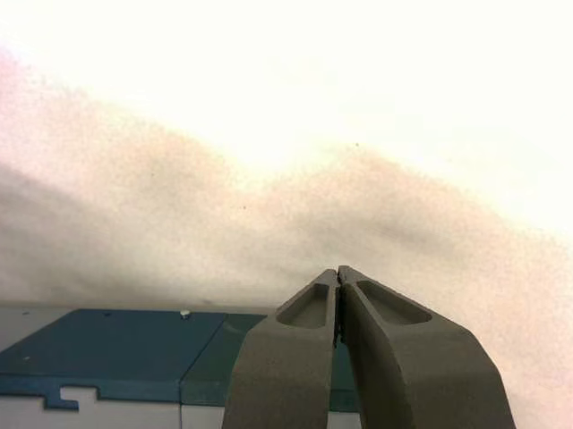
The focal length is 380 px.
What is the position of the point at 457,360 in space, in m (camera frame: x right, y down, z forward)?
(0.033, 0.028, 0.070)

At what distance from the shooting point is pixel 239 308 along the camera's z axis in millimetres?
250

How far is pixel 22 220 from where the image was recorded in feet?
0.864

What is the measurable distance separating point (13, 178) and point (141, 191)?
0.087 metres

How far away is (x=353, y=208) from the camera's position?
0.232 m

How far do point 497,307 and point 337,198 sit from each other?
0.120m

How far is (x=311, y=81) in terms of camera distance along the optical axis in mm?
227

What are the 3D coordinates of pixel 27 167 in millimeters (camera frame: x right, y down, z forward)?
(-168, -31, 259)

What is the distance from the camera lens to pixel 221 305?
252 mm

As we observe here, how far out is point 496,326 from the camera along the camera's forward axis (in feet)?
0.748

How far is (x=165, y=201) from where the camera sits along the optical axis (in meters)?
0.248

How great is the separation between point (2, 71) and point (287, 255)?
21.5 cm

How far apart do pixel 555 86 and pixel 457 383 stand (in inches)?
8.42

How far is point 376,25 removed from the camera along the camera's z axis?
0.713ft

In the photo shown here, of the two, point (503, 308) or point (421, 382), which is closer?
point (421, 382)

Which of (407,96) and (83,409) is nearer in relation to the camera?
(83,409)

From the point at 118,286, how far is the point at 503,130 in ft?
0.858

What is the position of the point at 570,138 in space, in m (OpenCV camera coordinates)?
(0.166, -0.045, 0.209)

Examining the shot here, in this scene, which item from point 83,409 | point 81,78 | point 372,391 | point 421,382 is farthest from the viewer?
point 81,78

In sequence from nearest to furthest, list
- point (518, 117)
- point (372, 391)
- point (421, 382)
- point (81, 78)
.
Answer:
point (421, 382)
point (372, 391)
point (518, 117)
point (81, 78)

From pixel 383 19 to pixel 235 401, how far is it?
218 mm

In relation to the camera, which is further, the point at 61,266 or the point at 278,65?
the point at 61,266

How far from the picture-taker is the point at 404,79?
8.62 inches
